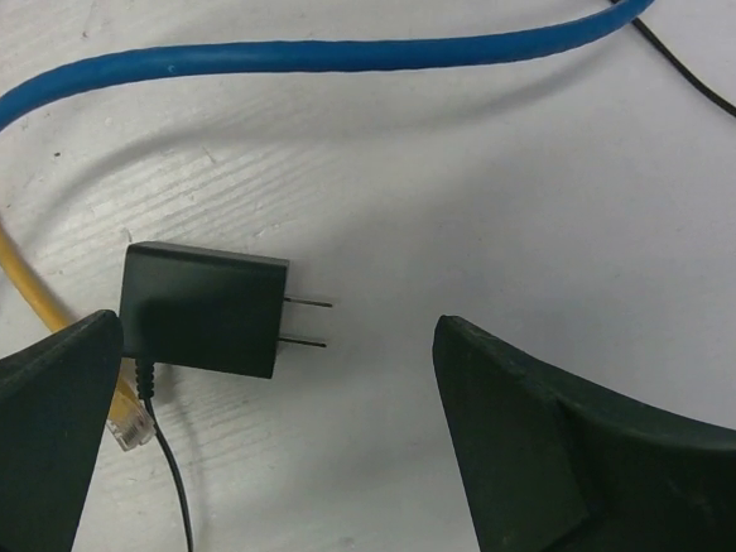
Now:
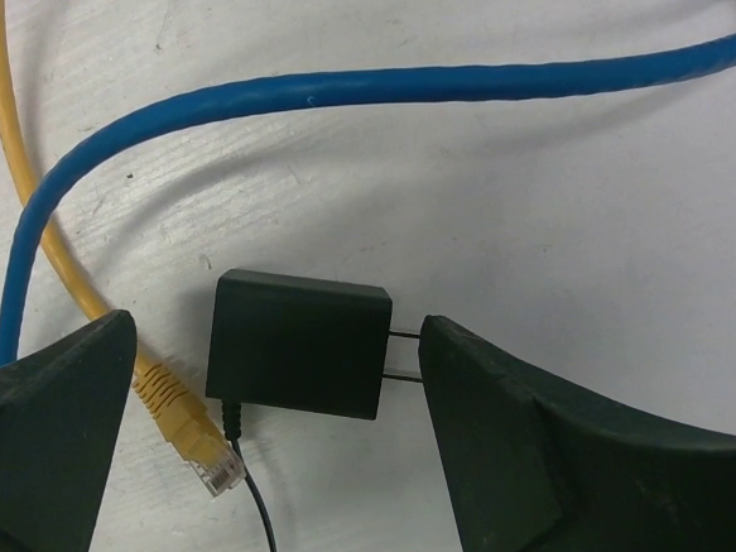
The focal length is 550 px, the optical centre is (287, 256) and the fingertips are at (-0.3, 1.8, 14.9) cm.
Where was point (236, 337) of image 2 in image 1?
[144, 300]
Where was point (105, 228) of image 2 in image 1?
[34, 202]
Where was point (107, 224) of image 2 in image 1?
[36, 199]
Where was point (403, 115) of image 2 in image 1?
[308, 101]
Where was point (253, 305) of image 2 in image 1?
[159, 271]
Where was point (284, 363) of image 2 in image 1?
[188, 324]
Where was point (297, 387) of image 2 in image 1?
[200, 347]
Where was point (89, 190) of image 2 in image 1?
[18, 164]
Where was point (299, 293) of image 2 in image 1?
[203, 260]
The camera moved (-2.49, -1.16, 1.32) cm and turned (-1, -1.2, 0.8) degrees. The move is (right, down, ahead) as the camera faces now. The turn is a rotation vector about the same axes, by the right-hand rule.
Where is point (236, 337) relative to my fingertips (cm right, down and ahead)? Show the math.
In image 1: (144, 300)
Lens distortion: small
With the camera's turn undone = (144, 300) rotated by (1, 1.2, -0.8) degrees = (157, 292)
Shift in x = 157 − 236 = -79 px
Pixels from centre = 157 − 287 = -130 px
Depth = (focal length × move right − pixels from centre × move ahead) / shift = (550 × (-2.49) − (-130) × 1.32) / (-79) = (-1369.5 − (-171.6)) / (-79) = -1197.9 / (-79) = 15.2 cm
Right of the camera = (x − centre x) × depth / focal length = (236 − 287) × 15.2 / 550 = -1.4 cm
Down from the camera = (y − centre y) × depth / focal length = (337 − 256) × 15.2 / 550 = 2.2 cm
From the fingertips = (right, down, depth) − fingertips = (-1.4, 2.2, 15.2) − (-0.3, 1.8, 14.9) = (-1.1, 0.4, 0.3) cm
If I closed now, would that point be between the fingertips? yes
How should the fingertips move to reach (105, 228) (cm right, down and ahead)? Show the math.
In image 1: (34, 202)
Lens distortion: small
With the camera's turn undone = (34, 202) rotated by (1, 1.2, -0.8) degrees = (47, 196)
Shift in x = 47 − 105 = -58 px
Pixels from centre = 47 − 287 = -240 px
Depth = (focal length × move right − pixels from centre × move ahead) / shift = (550 × (-2.49) − (-240) × 1.32) / (-58) = (-1369.5 − (-316.8)) / (-58) = -1052.7 / (-58) = 18.2 cm
Right of the camera = (x − centre x) × depth / focal length = (105 − 287) × 18.2 / 550 = -6.0 cm
Down from the camera = (y − centre y) × depth / focal length = (228 − 256) × 18.2 / 550 = -0.9 cm
From the fingertips = (right, down, depth) − fingertips = (-6.0, -0.9, 18.2) − (-0.3, 1.8, 14.9) = (-5.7, -2.7, 3.3) cm
If I closed now, would that point be between the fingertips? no
